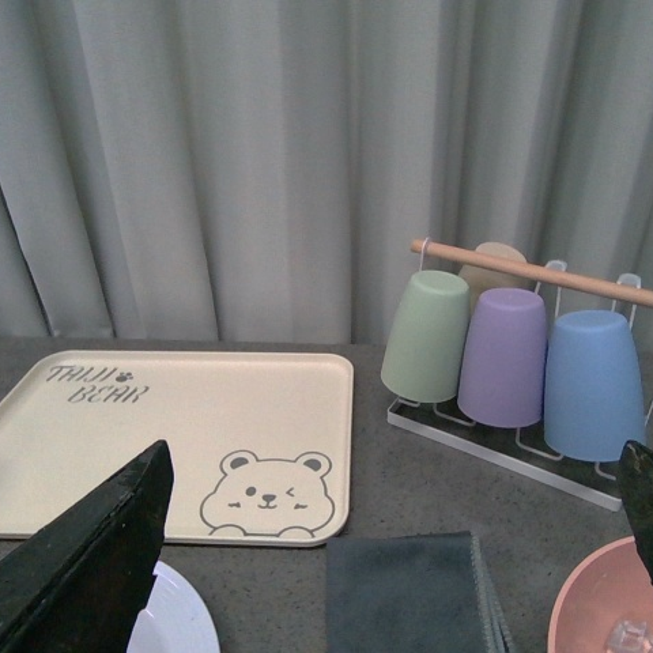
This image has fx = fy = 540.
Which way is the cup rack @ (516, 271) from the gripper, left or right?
right

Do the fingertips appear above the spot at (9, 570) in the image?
yes

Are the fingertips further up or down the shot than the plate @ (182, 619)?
up

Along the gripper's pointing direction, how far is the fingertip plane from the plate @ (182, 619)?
13.3 centimetres

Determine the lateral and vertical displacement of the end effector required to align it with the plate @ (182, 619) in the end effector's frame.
left by 11.0 centimetres / down by 26.7 centimetres

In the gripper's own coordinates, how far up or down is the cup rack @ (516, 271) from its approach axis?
down by 12.7 centimetres

